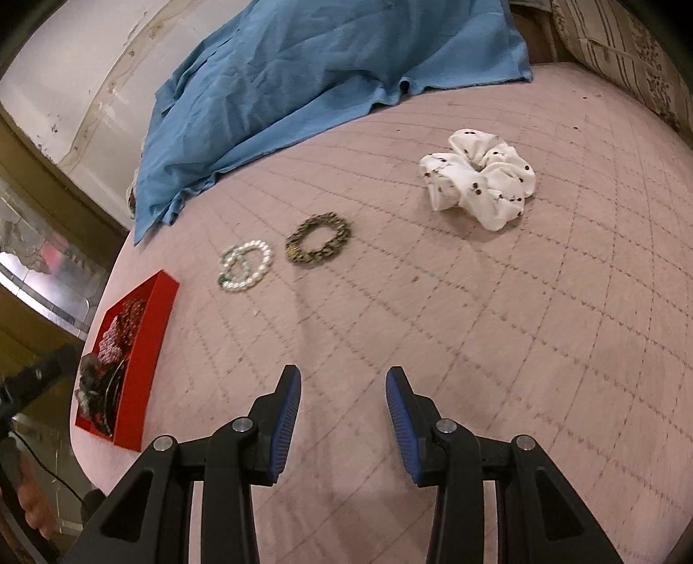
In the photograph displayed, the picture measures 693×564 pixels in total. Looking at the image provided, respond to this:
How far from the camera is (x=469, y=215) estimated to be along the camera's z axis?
0.587 feet

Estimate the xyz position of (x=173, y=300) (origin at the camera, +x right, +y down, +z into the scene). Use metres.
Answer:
(-0.231, 0.021, 0.312)

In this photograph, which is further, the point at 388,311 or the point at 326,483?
the point at 388,311

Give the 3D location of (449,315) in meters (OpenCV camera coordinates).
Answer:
(0.059, 0.019, 0.147)

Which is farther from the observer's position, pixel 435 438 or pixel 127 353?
pixel 127 353

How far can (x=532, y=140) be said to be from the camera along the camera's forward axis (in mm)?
190

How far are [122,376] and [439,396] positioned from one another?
13.07 inches

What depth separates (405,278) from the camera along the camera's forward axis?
17.4 centimetres

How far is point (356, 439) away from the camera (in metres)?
0.13

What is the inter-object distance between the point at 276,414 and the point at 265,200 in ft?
1.00

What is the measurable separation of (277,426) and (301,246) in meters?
0.19

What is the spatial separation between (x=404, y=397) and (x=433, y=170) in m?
0.14

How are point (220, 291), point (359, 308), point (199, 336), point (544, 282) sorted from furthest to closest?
1. point (220, 291)
2. point (199, 336)
3. point (359, 308)
4. point (544, 282)

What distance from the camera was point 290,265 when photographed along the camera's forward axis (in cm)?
23.6

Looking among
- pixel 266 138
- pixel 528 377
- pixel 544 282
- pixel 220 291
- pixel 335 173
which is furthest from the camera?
pixel 266 138

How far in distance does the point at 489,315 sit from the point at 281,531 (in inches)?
6.98

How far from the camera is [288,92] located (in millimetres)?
390

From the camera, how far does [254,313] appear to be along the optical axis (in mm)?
223

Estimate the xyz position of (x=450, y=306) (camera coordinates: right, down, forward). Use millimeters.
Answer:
(61, 14, 150)

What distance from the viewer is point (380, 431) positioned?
12.7cm

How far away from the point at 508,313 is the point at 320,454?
13.2cm

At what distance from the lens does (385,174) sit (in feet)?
0.82
